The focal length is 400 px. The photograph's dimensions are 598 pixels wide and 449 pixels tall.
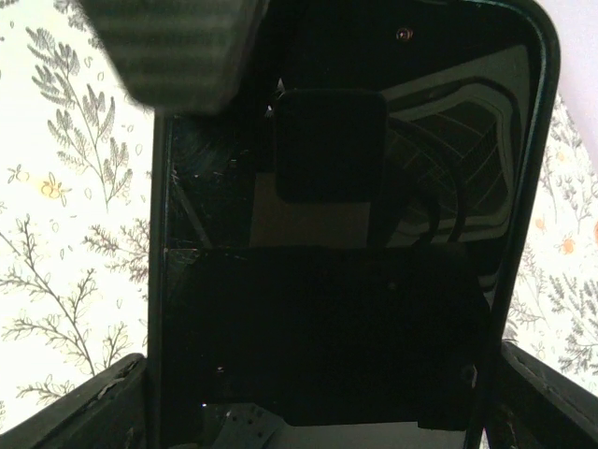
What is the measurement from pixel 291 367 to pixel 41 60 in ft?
0.754

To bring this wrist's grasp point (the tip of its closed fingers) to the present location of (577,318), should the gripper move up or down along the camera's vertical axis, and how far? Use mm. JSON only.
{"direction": "down", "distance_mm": 50}

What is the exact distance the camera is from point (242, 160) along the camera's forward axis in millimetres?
76

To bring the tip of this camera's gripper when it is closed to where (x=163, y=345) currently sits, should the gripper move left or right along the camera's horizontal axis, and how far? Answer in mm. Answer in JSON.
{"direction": "left", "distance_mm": 32}

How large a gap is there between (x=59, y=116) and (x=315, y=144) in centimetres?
20.0

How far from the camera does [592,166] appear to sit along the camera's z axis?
0.415 m

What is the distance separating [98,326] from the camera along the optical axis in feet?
0.670

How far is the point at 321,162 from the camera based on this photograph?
76 millimetres

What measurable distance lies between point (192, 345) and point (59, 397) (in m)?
0.153

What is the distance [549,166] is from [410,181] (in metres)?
0.384

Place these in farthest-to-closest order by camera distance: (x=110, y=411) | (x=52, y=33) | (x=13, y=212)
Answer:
1. (x=52, y=33)
2. (x=13, y=212)
3. (x=110, y=411)

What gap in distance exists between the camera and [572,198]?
15.29 inches

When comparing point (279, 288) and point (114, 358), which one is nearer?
point (279, 288)

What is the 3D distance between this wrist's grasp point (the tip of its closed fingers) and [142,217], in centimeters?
16.3

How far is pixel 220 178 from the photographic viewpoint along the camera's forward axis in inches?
3.02

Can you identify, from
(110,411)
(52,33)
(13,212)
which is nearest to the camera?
(110,411)

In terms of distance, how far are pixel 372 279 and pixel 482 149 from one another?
33 millimetres

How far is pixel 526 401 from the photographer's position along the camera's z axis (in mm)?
71

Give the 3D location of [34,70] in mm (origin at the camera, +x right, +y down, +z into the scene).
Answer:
(-143, -83, 219)

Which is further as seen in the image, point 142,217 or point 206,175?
point 142,217

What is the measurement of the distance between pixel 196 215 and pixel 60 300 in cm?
16.2

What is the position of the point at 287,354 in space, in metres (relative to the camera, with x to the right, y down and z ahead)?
(-0.002, 0.027, 0.083)

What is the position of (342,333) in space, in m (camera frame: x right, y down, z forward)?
(0.009, 0.023, 0.083)

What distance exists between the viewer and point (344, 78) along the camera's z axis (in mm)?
74

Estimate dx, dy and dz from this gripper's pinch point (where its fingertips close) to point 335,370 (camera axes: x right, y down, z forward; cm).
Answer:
(0.3, -0.4, -1.1)

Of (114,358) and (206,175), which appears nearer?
(206,175)

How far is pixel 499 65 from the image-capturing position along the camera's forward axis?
74 mm
